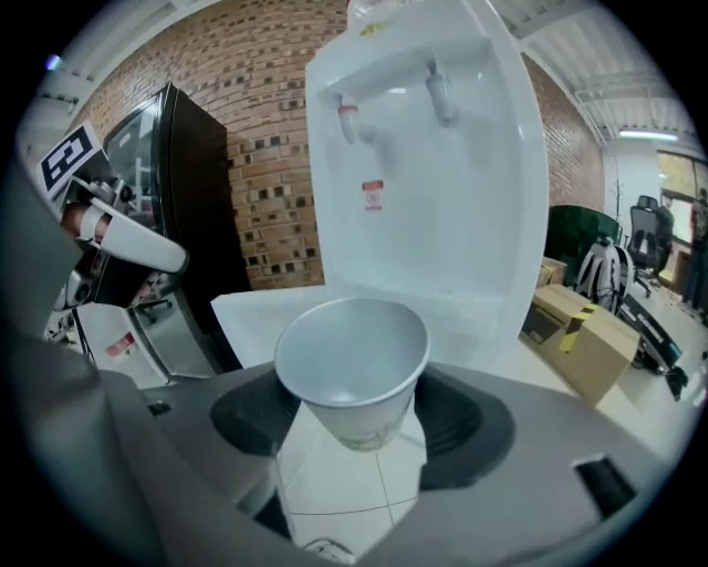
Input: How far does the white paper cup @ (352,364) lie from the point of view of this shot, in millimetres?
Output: 103 millimetres
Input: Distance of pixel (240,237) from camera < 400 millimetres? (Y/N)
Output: N
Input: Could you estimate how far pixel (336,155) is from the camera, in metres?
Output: 0.201 metres
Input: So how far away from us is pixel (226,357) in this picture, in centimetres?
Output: 46.3 centimetres
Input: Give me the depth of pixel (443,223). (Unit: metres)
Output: 0.163 metres
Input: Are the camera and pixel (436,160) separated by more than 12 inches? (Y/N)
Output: N
